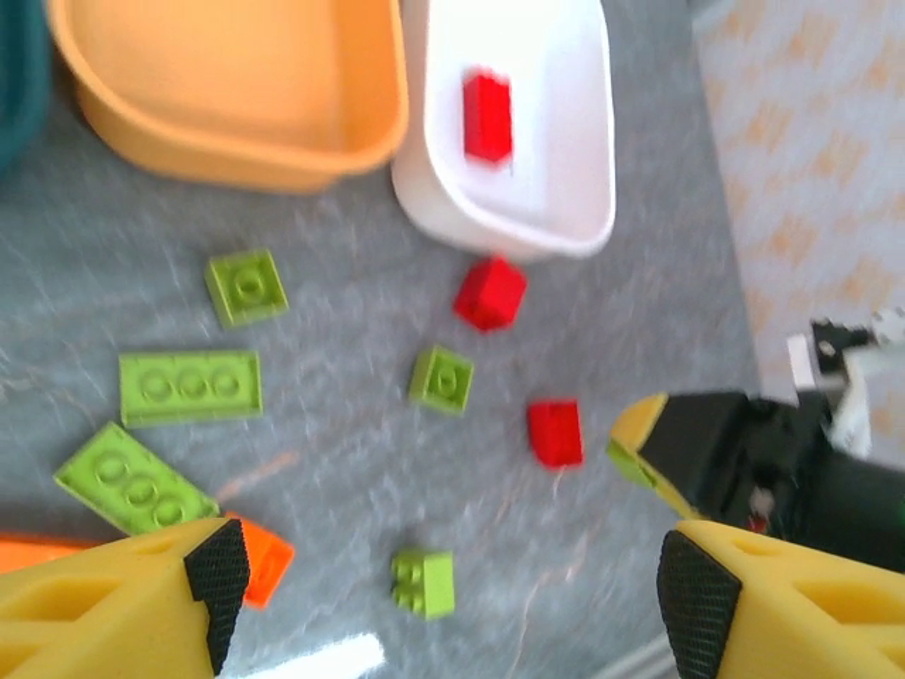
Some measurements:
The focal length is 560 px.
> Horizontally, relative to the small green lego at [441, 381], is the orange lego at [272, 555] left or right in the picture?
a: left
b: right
a
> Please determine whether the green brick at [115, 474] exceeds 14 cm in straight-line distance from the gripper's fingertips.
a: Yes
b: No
a
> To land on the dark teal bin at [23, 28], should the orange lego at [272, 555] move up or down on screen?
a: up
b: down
a
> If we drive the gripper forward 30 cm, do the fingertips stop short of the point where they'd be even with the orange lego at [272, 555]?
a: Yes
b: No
b
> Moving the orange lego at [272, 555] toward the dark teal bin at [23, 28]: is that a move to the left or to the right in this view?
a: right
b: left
b
